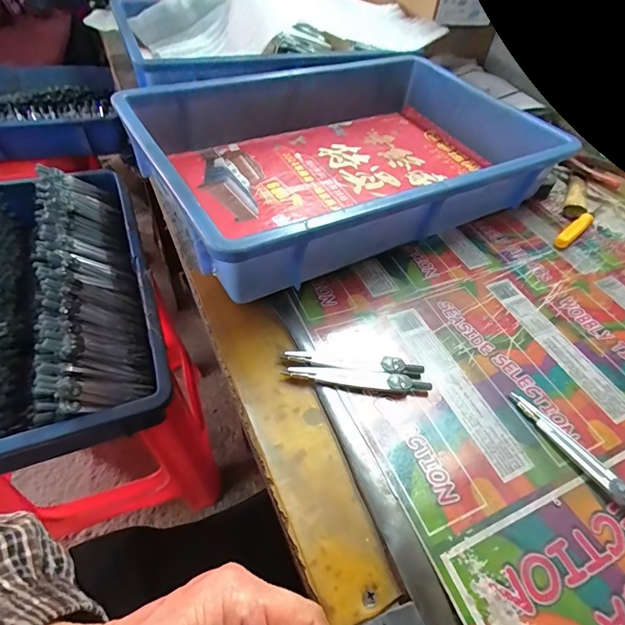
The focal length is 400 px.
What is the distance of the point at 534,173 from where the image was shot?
16.72 inches

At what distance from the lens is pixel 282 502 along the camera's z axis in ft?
0.815

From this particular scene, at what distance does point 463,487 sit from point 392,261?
217mm

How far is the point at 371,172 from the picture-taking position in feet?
1.635

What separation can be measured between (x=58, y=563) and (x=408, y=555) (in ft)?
0.629

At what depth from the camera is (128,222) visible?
554mm

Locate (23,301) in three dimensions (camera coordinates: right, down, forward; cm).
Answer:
(-36.3, -1.4, 50.1)

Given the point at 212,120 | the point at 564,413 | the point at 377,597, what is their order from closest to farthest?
the point at 377,597, the point at 564,413, the point at 212,120

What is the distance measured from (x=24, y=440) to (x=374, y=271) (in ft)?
1.155

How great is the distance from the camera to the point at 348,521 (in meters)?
0.243

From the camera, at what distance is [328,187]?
1.538 feet

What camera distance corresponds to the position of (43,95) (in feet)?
2.530

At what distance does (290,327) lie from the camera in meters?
0.337

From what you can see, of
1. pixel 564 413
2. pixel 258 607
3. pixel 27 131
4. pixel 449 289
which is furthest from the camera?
pixel 27 131

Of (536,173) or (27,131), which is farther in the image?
(27,131)

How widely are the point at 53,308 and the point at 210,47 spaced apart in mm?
496

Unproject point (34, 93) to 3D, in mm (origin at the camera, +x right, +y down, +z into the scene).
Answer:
(-530, -417, 761)

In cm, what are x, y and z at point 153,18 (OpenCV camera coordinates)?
(-25.4, -46.8, 63.5)

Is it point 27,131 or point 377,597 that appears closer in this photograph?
point 377,597

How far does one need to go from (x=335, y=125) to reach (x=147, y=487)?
2.191 feet

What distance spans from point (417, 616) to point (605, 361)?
267mm

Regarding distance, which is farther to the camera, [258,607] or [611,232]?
[611,232]

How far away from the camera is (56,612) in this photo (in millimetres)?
179
